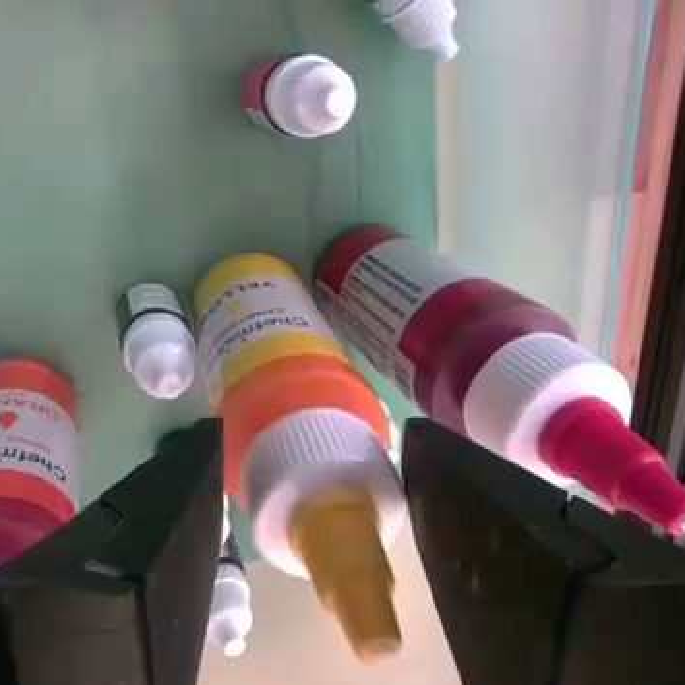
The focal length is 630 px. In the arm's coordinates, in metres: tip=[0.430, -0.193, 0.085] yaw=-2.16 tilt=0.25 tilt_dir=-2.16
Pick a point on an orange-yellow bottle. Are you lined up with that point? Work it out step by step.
Orange-yellow bottle: pixel (312, 476)
Going straight down, the gripper lands at: (330, 454)
Gap right in the picture: about -0.008 m
Gap up in the picture: about 0.005 m, after correcting for the viewing angle (in raw pixels, the point is below the landing spot)
Picture right, in the arm's axes = (cos(yaw), sin(yaw)) = (cos(-2.16), sin(-2.16)) = (-0.556, -0.831)
Picture up, in the arm's axes = (-sin(yaw), cos(yaw)) = (0.831, -0.556)
Move = gap right * picture right + gap up * picture up = -0.008 * (-0.556, -0.831) + 0.005 * (0.831, -0.556) = (0.009, 0.004) m
New position = tip + move = (0.430, -0.193) + (0.009, 0.004) = (0.439, -0.189) m
Length of the move = sqrt(0.009^2 + 0.004^2) = 0.010 m
Lined up (within 0.02 m)? 0.010 < 0.02, so yes
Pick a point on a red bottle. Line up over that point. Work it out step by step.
Red bottle: pixel (471, 347)
Going straight down, the gripper lands at: (330, 454)
Gap right in the picture: about 0.031 m
Gap up in the picture: about 0.013 m
Picture right, in the arm's axes = (cos(yaw), sin(yaw)) = (cos(-2.16), sin(-2.16)) = (-0.556, -0.831)
Picture up, in the arm's axes = (-sin(yaw), cos(yaw)) = (0.831, -0.556)
Move = gap right * picture right + gap up * picture up = 0.031 * (-0.556, -0.831) + 0.013 * (0.831, -0.556) = (-0.006, -0.033) m
New position = tip + move = (0.430, -0.193) + (-0.006, -0.033) = (0.424, -0.226) m
Length of the move = sqrt((-0.006)^2 + (-0.033)^2) = 0.034 m
Lined up before moving (within 0.02 m)? 0.034 >= 0.02, so no
